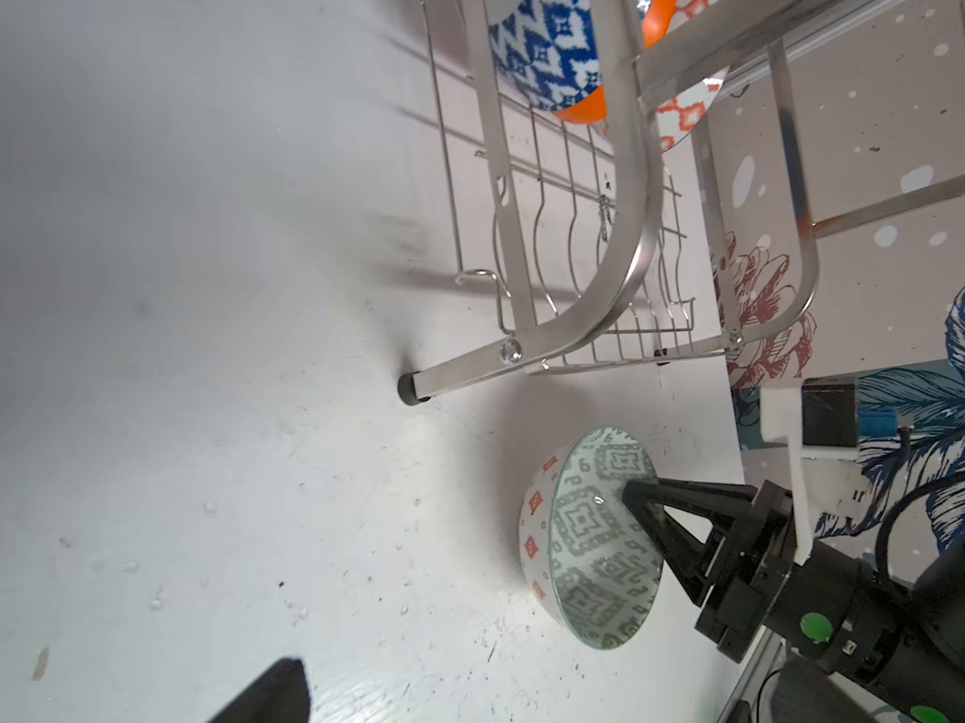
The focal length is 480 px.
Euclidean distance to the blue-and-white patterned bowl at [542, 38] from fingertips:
0.23 meters
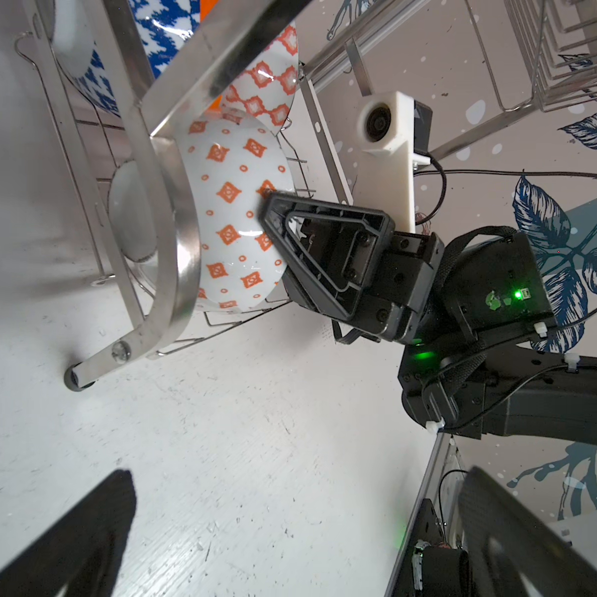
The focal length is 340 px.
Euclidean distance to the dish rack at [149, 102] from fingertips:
0.12 meters
